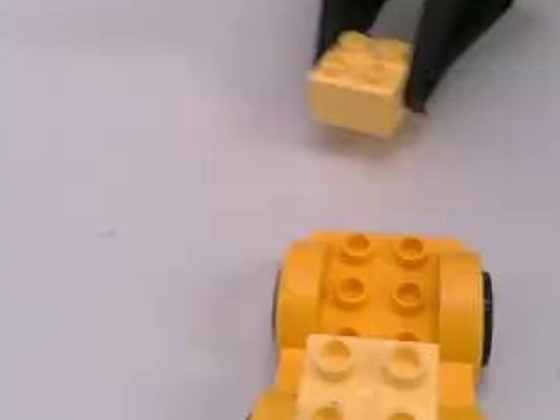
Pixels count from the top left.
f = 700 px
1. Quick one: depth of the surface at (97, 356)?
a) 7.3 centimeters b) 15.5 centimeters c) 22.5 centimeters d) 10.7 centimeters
c
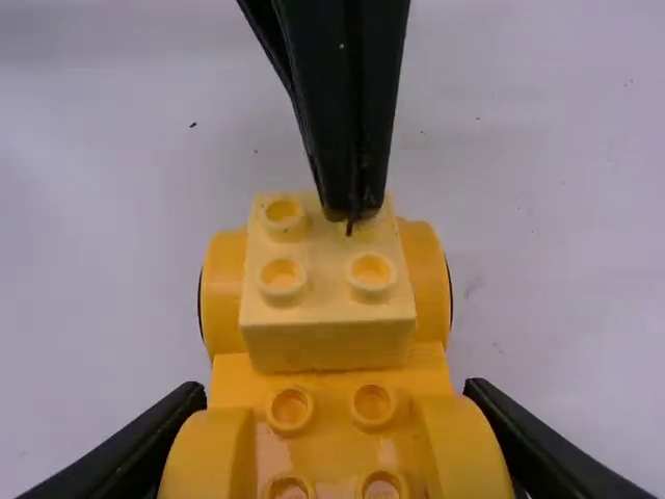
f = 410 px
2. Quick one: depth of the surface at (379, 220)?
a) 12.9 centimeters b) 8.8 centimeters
b
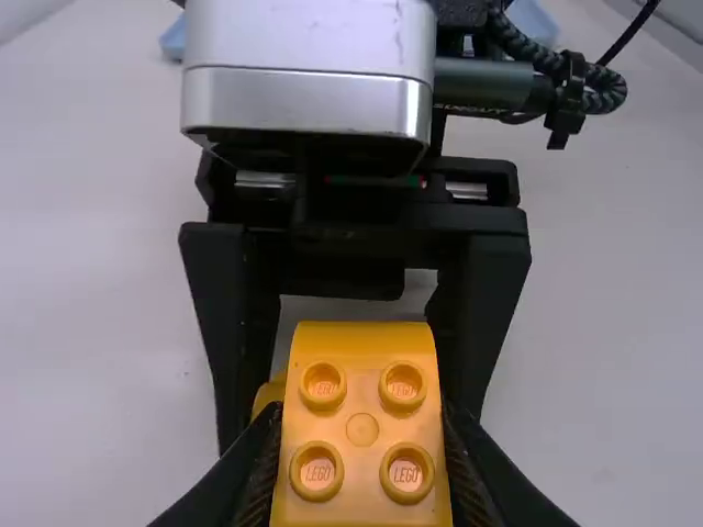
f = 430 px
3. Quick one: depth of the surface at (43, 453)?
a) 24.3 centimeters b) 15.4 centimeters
b
